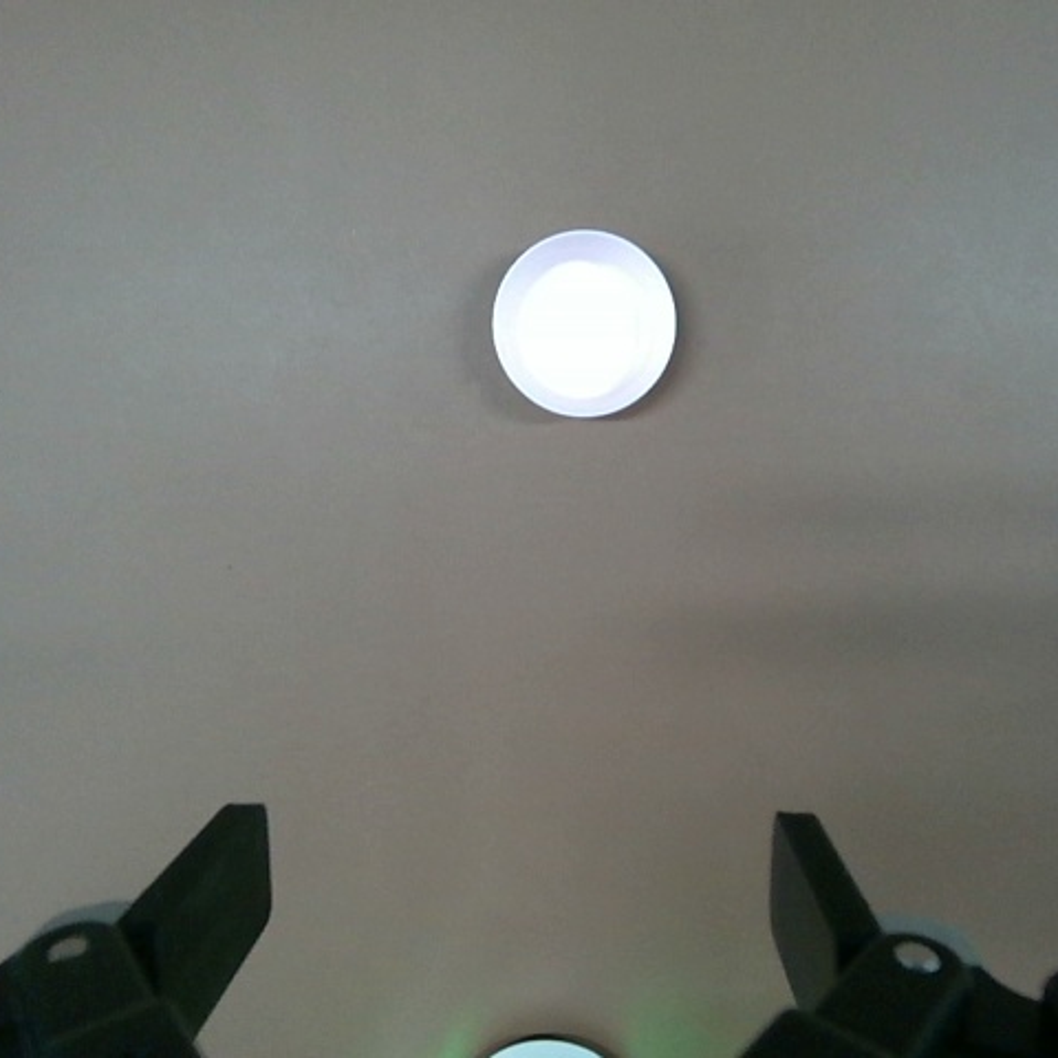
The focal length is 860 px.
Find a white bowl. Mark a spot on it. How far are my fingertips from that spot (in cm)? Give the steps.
Where the fingertips would meet: at (521, 861), depth: about 16.4 cm
White bowl: at (585, 309), depth: about 59.5 cm
Forward = object depth - fingertip depth = 59.5 - 16.4 = 43.1 cm
Right of the fingertips: about 1.7 cm
Down from the fingertips: about -22.2 cm
Total distance = sqrt(forward^2 + right^2 + down^2) = sqrt(43.1^2 + 1.7^2 + (-22.2)^2) = 48.5 cm
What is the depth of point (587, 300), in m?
0.594
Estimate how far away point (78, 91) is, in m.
0.578
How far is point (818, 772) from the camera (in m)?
0.652
